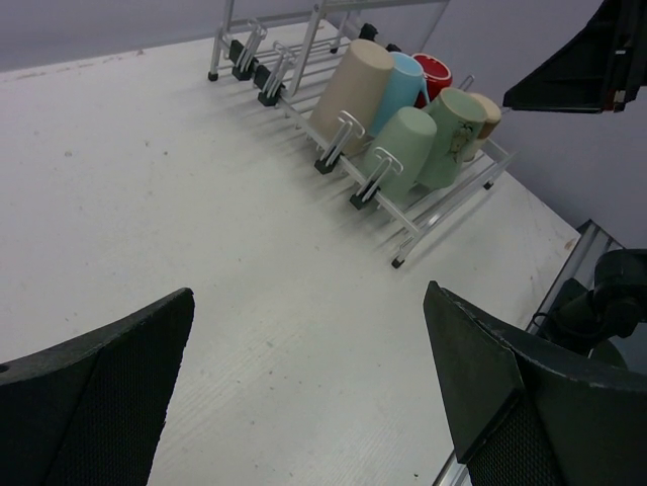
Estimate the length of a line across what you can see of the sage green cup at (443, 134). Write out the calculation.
True span ≈ 13.5 cm
Endpoints: (419, 181), (466, 93)
Span in the image = √((466 − 419)² + (181 − 93)²) = 100 px
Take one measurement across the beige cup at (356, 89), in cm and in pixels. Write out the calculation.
True span ≈ 13.0 cm
Endpoints: (330, 140), (380, 46)
Span in the image = √((380 − 330)² + (140 − 46)²) = 106 px
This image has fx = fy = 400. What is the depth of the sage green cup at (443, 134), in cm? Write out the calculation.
Distance = focal length × true span ÷ span in the image = 400 × 13.5 ÷ 100 = 54.0 cm
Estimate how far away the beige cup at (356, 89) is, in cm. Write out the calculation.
Distance = focal length × true span ÷ span in the image = 400 × 13.0 ÷ 106 = 49.1 cm
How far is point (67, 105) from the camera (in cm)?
50.1
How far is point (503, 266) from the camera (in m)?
0.614
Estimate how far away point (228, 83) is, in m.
0.634
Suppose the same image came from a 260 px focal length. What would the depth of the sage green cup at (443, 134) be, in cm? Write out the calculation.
Distance = focal length × true span ÷ span in the image = 260 × 13.5 ÷ 100 = 35.1 cm
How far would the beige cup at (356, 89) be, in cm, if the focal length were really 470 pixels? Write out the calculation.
Distance = focal length × true span ÷ span in the image = 470 × 13.0 ÷ 106 = 57.6 cm
